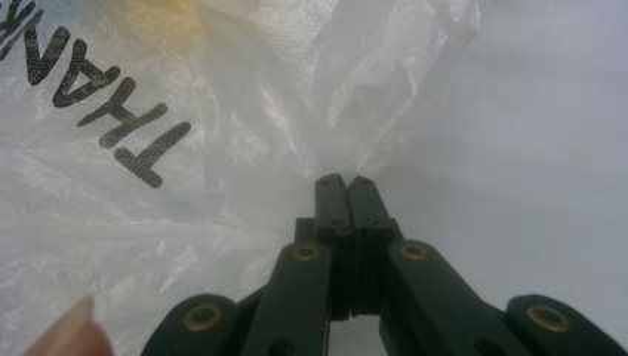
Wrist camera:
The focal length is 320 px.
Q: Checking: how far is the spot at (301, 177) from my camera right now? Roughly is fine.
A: 13 cm
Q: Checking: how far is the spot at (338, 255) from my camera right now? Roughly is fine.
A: 8 cm
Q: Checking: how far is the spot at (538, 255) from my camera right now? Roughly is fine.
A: 13 cm
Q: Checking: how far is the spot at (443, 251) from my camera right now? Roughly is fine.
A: 13 cm
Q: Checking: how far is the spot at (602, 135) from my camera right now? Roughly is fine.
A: 14 cm
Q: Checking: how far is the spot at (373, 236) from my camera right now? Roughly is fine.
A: 8 cm
